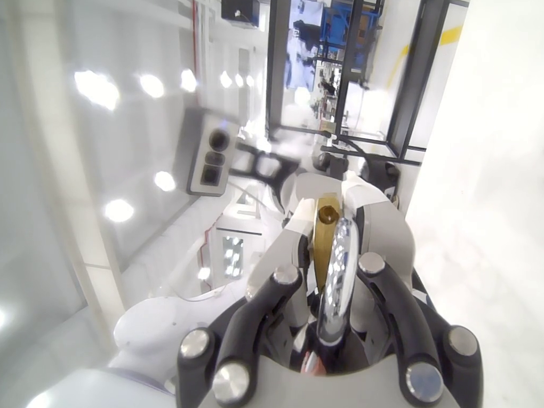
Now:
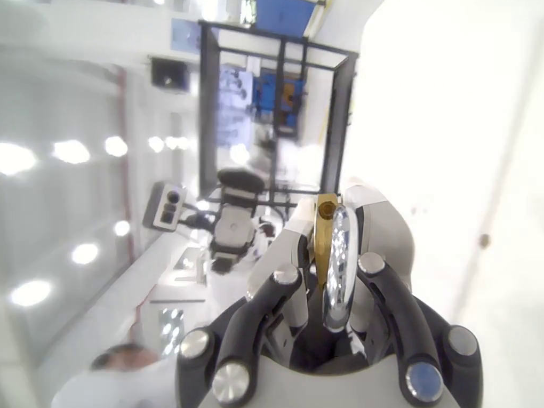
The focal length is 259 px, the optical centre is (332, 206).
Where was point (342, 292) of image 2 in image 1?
moved
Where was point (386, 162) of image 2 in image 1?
[511, 109]
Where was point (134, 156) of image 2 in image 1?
[204, 92]
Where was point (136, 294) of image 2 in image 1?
[206, 220]
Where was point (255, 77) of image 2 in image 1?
[325, 7]
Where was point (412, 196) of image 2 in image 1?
out of view
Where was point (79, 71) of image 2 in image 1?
[155, 2]
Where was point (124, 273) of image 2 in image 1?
[195, 201]
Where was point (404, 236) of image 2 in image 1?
moved
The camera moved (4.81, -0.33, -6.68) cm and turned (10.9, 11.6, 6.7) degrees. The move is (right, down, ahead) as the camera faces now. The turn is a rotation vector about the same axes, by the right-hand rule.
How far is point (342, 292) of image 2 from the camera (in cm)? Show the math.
In image 1: it moved, so can't triangulate
Estimated depth ≈ 8.8 cm
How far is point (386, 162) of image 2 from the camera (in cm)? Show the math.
In image 1: (511, 109)
Lens distortion: too large to triangulate
Estimated depth ≈ 41.9 cm
